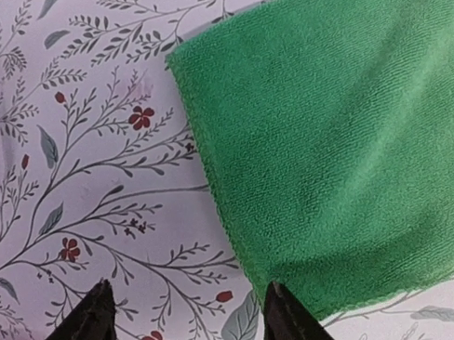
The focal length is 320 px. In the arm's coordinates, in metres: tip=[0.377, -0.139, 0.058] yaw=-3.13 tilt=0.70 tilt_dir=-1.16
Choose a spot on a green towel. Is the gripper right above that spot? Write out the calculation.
Green towel: at (337, 98)
Spot straight below the gripper: (225, 266)
Gap right in the picture ≈ 0.056 m
Gap up in the picture ≈ 0.075 m
Picture right, in the arm's axes = (cos(yaw), sin(yaw)) = (cos(-3.13), sin(-3.13)) = (-1.000, -0.012)
Picture up, in the arm's axes = (-sin(yaw), cos(yaw)) = (0.012, -1.000)
Move = gap right * picture right + gap up * picture up = 0.056 * (-1.000, -0.012) + 0.075 * (0.012, -1.000) = (-0.055, -0.076) m
Target = tip + move = (0.377, -0.139) + (-0.055, -0.076) = (0.322, -0.215) m
Length of the move = sqrt((-0.055)^2 + (-0.076)^2) = 0.094 m
Lined up (within 0.02 m)? 0.094 >= 0.02, so no
